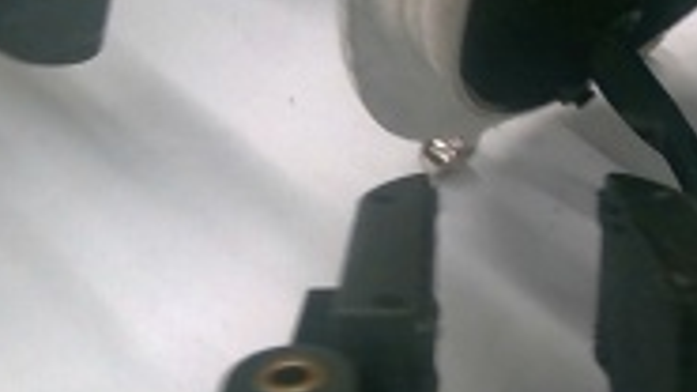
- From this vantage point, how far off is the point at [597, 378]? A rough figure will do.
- about 5 inches
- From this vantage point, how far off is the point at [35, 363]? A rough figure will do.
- about 6 inches
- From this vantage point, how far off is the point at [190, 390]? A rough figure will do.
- about 6 inches
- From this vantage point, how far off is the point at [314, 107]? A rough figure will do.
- about 8 inches
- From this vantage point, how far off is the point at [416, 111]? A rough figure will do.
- about 5 inches
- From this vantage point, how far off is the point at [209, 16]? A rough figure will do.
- about 9 inches
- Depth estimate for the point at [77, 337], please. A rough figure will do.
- about 6 inches
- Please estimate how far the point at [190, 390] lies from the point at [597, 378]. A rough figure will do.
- about 3 inches
